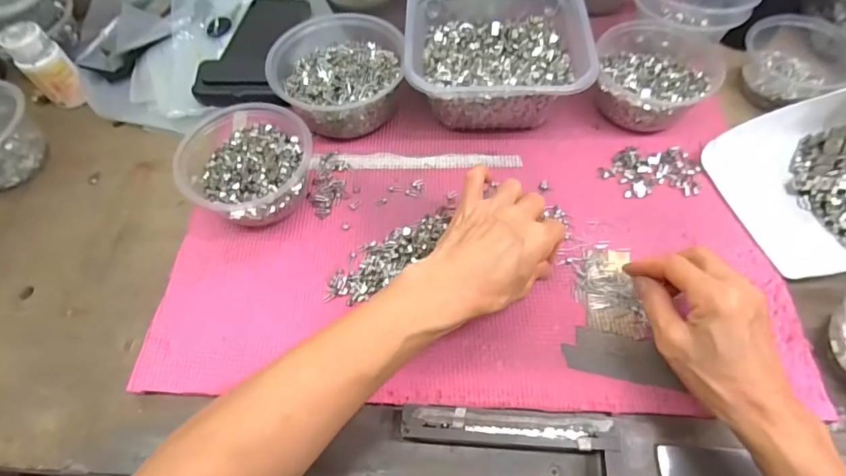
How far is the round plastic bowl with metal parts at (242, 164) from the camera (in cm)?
42.4
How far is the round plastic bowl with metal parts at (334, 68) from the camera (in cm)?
47.8
